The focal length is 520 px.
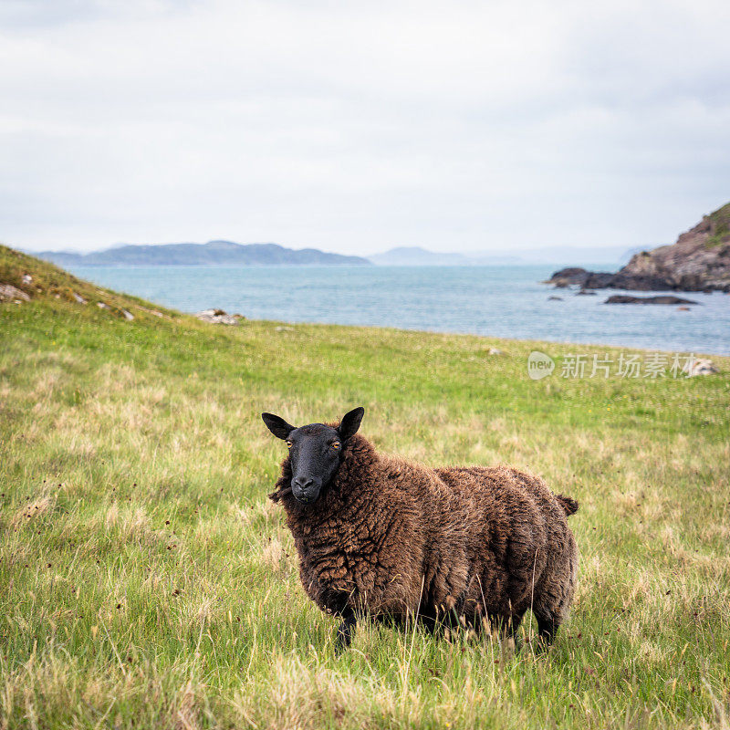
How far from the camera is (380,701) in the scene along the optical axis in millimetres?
2818

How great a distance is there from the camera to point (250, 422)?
38.1 ft

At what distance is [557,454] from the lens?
36.5 feet

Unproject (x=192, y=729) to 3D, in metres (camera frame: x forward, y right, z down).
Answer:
(2.60, -0.85, 1.81)

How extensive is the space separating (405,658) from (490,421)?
11695 millimetres

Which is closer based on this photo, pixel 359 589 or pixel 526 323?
pixel 359 589

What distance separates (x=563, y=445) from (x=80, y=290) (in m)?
21.9

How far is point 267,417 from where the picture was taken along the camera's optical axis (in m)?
4.26

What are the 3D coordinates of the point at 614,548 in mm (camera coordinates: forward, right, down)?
(6875, 3274, 2412)

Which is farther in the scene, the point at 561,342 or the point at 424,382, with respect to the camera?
the point at 561,342

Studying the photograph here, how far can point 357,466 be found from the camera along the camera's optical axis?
4.20 metres

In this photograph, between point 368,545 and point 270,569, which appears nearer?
point 368,545

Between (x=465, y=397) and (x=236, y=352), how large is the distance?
9.88m

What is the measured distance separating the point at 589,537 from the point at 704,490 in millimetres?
3710

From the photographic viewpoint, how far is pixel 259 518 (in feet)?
22.0

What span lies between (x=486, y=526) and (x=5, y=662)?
3302 millimetres

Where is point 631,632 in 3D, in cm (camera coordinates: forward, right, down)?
(445, 227, 227)

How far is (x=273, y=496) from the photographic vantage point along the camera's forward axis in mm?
4141

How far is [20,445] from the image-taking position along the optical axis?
7.81 m

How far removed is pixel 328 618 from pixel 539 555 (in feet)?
5.92

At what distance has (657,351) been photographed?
117 ft

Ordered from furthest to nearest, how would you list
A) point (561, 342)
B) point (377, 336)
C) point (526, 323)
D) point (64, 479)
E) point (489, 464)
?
point (526, 323) → point (561, 342) → point (377, 336) → point (489, 464) → point (64, 479)

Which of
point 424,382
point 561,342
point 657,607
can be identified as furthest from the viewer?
point 561,342
